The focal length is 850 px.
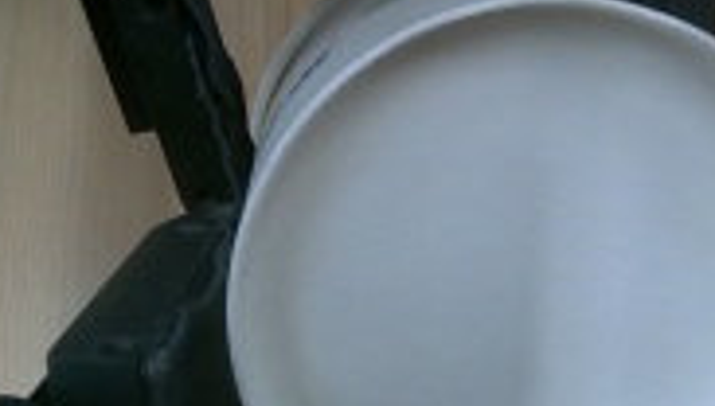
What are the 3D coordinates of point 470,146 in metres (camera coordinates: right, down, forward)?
(0.010, -0.005, 0.072)

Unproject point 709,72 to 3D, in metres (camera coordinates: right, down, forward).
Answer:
(0.029, -0.011, 0.069)

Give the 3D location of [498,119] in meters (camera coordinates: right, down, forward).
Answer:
(0.012, -0.007, 0.071)

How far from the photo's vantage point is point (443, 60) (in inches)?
2.75

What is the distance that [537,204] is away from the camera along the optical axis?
72mm

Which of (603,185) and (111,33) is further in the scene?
(111,33)

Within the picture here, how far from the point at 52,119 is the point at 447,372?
22.6cm

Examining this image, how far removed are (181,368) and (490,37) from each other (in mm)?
38

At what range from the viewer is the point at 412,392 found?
2.96 inches

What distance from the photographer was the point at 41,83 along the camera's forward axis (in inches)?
11.12

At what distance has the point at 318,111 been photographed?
0.233 feet

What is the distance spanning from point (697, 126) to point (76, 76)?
244mm

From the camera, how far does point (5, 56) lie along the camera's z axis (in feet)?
0.963

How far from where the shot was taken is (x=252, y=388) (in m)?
0.074

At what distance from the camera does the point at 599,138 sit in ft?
0.233

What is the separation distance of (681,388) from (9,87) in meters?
0.258

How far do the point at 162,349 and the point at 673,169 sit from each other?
45 mm

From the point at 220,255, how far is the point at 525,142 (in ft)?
0.108

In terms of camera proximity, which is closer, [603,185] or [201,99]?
[603,185]

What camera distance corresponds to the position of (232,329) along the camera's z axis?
0.073 metres

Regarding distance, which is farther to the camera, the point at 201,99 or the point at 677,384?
the point at 201,99
